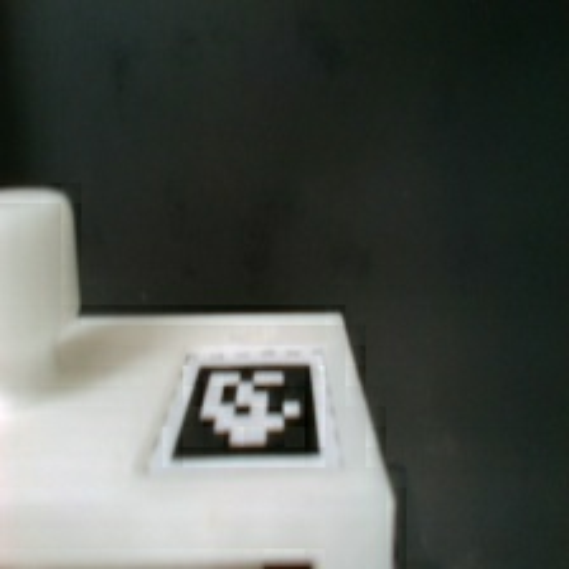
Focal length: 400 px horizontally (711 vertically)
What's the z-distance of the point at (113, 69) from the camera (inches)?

approx. 5.1in

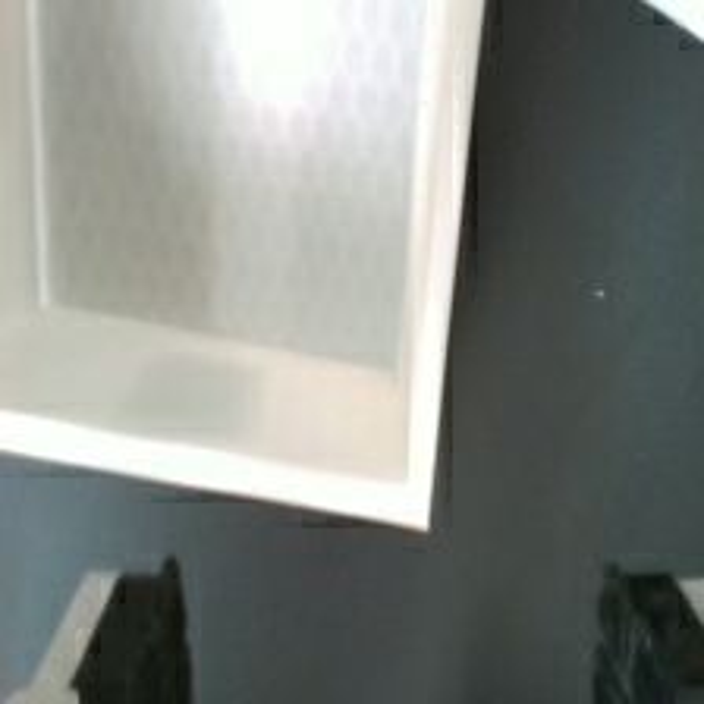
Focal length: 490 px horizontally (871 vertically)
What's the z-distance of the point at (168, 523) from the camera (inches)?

approx. 5.9in

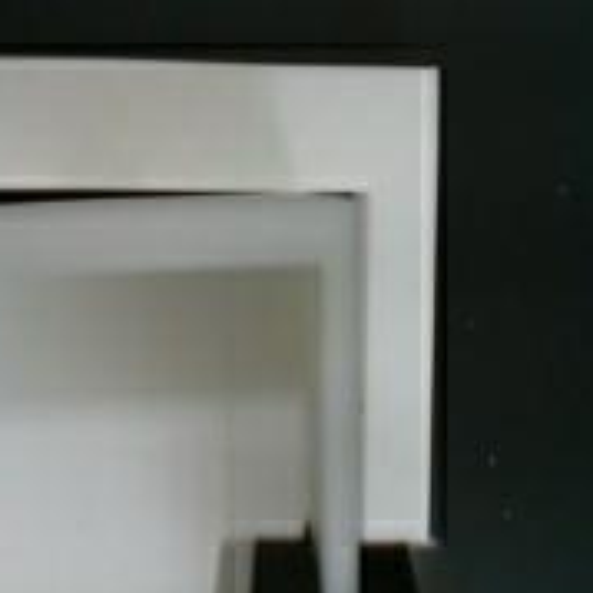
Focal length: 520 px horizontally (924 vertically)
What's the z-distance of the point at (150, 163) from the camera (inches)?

approx. 5.9in

